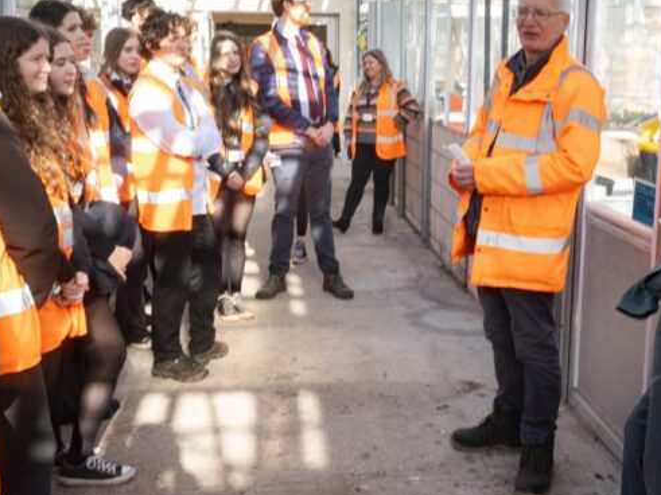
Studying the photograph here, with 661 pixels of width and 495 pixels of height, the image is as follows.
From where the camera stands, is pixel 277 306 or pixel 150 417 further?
pixel 277 306

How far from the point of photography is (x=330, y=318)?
16.5 ft

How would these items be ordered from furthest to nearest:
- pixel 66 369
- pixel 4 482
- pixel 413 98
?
pixel 413 98 → pixel 66 369 → pixel 4 482

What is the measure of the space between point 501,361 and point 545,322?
0.31 meters

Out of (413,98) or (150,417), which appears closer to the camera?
(150,417)

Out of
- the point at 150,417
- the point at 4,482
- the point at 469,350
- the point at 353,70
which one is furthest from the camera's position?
the point at 353,70

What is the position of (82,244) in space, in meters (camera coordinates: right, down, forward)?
(-0.74, -0.01, 2.50)

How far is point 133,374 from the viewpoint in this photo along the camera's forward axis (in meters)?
4.09

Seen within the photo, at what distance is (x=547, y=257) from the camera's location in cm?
279

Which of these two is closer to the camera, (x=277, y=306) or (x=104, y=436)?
(x=104, y=436)

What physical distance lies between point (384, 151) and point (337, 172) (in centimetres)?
426

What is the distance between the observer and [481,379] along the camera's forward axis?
4.07 meters

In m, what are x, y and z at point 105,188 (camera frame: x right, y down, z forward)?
(-0.84, -0.22, 3.11)

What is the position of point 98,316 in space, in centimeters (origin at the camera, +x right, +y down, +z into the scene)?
(-76, 23, 276)

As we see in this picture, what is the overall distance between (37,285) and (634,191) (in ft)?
7.15

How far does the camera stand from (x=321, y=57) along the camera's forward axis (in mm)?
5365

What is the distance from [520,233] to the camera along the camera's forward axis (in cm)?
281

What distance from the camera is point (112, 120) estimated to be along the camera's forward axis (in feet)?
11.7

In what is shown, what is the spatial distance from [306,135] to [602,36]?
7.03 feet

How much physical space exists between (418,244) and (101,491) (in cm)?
454

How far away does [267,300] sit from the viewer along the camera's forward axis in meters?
5.37

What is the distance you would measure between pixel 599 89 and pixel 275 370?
2154 mm

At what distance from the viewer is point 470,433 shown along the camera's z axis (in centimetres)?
333
